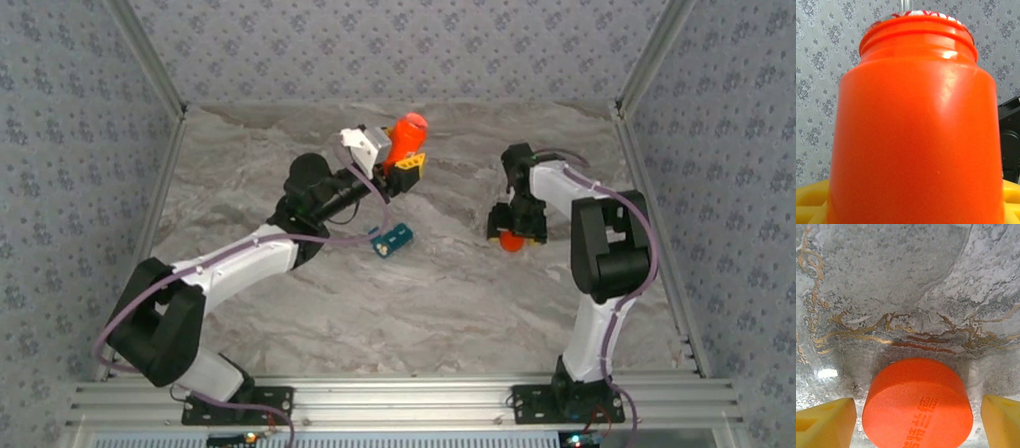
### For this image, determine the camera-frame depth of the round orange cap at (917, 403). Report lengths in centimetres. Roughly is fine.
8

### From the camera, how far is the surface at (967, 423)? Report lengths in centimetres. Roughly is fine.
8

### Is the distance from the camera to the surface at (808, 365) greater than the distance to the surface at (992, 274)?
Yep

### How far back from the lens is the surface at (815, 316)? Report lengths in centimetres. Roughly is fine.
8

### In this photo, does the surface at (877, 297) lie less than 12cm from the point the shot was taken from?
Yep

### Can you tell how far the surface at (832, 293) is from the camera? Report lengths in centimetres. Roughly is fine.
8

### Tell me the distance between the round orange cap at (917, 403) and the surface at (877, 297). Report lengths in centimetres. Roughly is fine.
5

